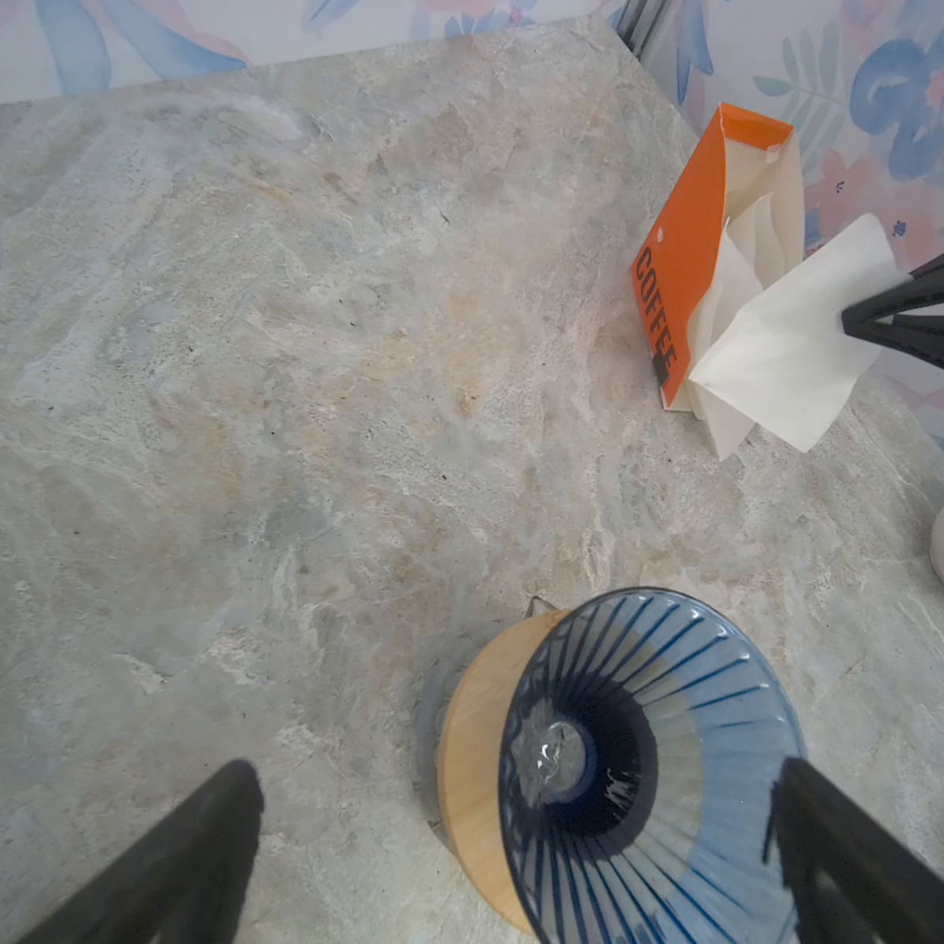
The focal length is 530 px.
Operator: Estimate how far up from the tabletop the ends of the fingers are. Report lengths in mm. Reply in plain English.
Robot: To bring its tips level with the tabletop, the hand must descend 200 mm.
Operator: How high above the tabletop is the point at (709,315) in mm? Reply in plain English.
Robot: Relative to the tabletop, the height of the point at (709,315) is 70 mm.
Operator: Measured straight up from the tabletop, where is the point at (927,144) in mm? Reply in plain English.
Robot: Measured up from the tabletop, the point at (927,144) is at 106 mm.
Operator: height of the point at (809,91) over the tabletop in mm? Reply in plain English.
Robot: The point at (809,91) is 67 mm above the tabletop.
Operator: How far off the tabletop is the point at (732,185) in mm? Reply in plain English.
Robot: Measured up from the tabletop, the point at (732,185) is at 106 mm.
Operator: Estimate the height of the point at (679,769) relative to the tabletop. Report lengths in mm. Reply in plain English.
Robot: Relative to the tabletop, the height of the point at (679,769) is 122 mm.
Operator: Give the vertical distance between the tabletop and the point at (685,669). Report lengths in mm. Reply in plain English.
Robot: Measured up from the tabletop, the point at (685,669) is at 142 mm.
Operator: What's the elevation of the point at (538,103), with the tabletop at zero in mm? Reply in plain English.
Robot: Relative to the tabletop, the height of the point at (538,103) is 0 mm.
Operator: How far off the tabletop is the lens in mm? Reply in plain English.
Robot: The camera is 302 mm above the tabletop.
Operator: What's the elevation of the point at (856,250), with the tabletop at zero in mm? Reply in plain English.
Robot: Relative to the tabletop, the height of the point at (856,250) is 150 mm.
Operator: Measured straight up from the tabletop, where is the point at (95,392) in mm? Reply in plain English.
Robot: Measured up from the tabletop, the point at (95,392) is at 0 mm.
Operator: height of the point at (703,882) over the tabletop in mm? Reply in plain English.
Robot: Relative to the tabletop, the height of the point at (703,882) is 138 mm.
